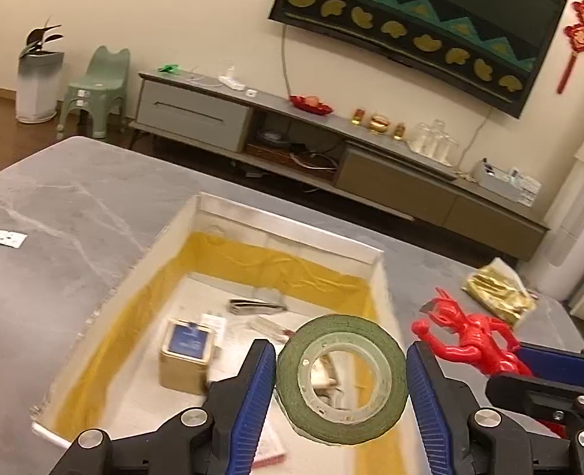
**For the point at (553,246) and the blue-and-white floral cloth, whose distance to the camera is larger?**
not in view

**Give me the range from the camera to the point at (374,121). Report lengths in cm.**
~182.5 centimetres

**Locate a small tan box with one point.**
(188,356)

